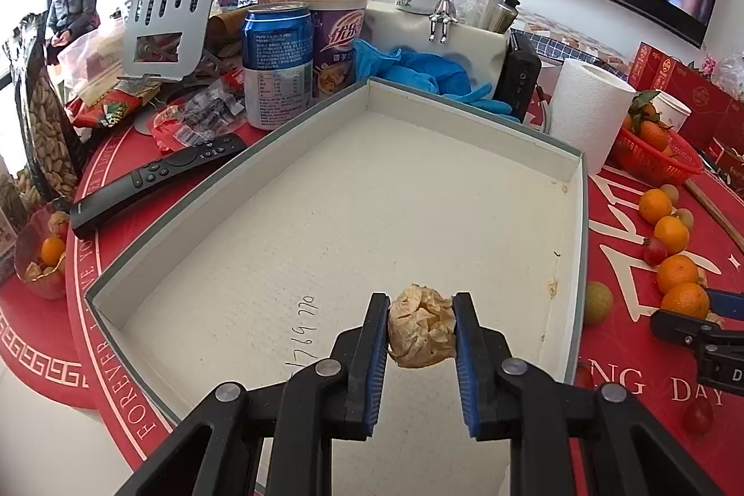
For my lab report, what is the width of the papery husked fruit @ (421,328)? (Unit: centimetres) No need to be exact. 2 cm
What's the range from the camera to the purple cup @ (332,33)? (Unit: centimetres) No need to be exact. 26 cm
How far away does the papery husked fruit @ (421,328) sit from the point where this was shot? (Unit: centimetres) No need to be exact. 10 cm
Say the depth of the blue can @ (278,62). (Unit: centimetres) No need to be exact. 23 cm
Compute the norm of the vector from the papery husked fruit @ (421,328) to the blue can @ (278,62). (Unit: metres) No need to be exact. 0.23 m
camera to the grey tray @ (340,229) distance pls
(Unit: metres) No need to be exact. 0.20 m
